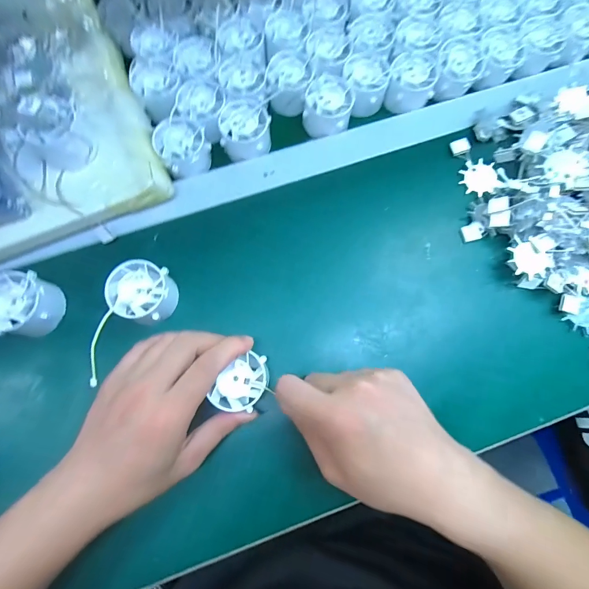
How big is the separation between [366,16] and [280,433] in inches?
17.53

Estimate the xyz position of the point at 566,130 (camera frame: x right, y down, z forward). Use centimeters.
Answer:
(26.3, -15.9, 32.0)

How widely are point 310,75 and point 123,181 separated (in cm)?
22.0

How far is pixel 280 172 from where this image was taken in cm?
34.5

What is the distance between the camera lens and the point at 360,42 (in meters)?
0.356

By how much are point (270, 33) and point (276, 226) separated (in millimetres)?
213

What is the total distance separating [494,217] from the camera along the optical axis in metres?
0.316

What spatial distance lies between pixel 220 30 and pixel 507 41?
307 mm

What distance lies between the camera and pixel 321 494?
0.275 metres

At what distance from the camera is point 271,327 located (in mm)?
360

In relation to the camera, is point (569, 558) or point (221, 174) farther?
point (221, 174)

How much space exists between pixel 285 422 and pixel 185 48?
0.399 m

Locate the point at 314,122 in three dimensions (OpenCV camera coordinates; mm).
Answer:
(21, -180, 347)

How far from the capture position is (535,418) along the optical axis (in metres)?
0.294

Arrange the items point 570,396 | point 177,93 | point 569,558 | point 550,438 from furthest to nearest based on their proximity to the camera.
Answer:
point 550,438, point 177,93, point 570,396, point 569,558

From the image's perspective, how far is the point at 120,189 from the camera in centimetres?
31.0

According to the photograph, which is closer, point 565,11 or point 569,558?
point 569,558

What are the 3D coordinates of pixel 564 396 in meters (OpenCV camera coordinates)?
(0.245, 0.093, 0.300)

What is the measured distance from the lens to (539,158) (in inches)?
12.30

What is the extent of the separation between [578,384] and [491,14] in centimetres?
39.8

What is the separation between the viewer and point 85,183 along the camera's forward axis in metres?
0.312

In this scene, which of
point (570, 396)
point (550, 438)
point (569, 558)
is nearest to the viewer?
point (569, 558)

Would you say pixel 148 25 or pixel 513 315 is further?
pixel 148 25
